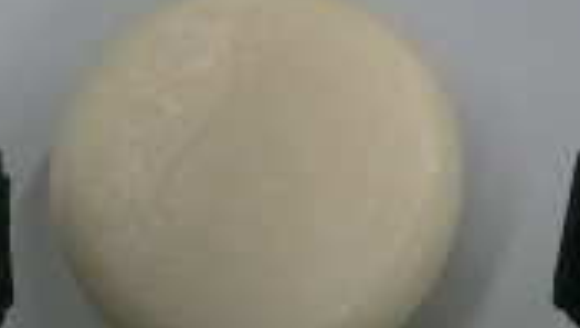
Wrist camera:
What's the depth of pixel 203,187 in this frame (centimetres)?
~10.6 cm
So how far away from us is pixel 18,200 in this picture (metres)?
~0.144 m
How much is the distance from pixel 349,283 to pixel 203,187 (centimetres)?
~2.5 cm
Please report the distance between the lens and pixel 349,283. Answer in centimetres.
~10.3 cm
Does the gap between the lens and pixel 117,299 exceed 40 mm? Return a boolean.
true
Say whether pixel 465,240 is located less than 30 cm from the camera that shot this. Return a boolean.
true
